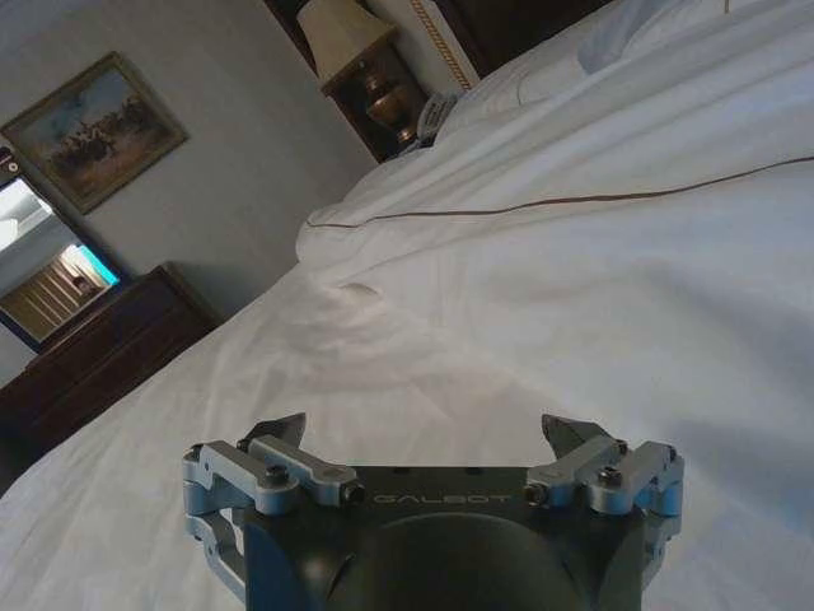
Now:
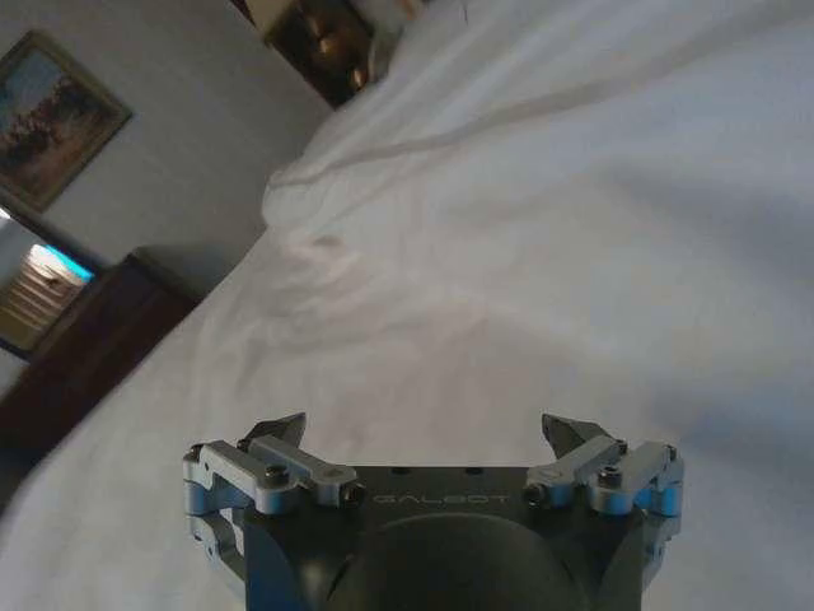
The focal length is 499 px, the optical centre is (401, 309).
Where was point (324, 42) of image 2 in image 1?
[380, 100]
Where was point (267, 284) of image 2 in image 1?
[293, 318]
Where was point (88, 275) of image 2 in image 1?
[114, 280]
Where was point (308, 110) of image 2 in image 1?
[355, 160]
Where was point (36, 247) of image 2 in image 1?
[71, 246]
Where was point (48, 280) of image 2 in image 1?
[74, 278]
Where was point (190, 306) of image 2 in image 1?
[207, 325]
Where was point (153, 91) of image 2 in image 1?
[211, 119]
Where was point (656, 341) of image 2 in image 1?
[672, 433]
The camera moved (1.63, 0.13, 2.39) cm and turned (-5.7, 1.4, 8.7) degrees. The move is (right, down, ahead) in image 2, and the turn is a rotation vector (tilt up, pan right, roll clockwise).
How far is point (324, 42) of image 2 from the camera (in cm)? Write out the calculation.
Same point in image 1: (380, 100)
Lens distortion: small
Without the rotation = (380, 100) rotated by (5.7, -1.4, -8.7) degrees = (330, 46)
Parallax in x = 330 - 324 = 6 px, too small to triangulate
Depth by eye ≈ 207.0 cm
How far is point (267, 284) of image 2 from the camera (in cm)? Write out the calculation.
Same point in image 1: (293, 318)
Lens distortion: small
Without the rotation = (293, 318) rotated by (5.7, -1.4, -8.7) degrees = (279, 286)
Parallax in x = 279 - 267 = 12 px
Pixels from centre = 279 - 401 = -122 px
Depth = (focal length · move right - pixels from centre · move ahead) / parallax = (499 · 1.63 - (-122) · 2.39) / 12 = (813.37 - (-291.58)) / 12 = 1104.95 / 12 = 92.1 cm
